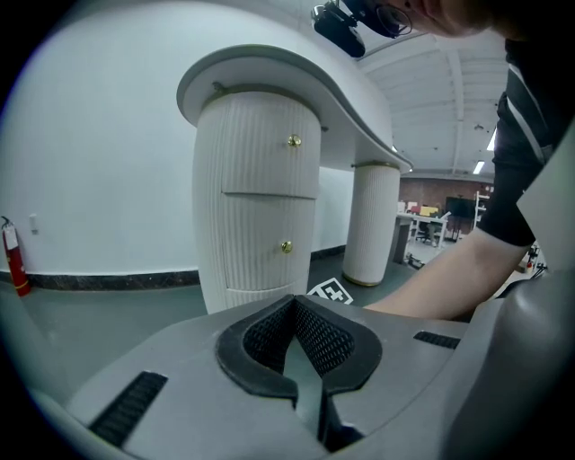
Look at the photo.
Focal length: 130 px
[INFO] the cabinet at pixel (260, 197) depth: 252mm.
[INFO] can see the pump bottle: No.
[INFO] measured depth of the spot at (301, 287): 382mm.
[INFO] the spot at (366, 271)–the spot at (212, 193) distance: 852mm.
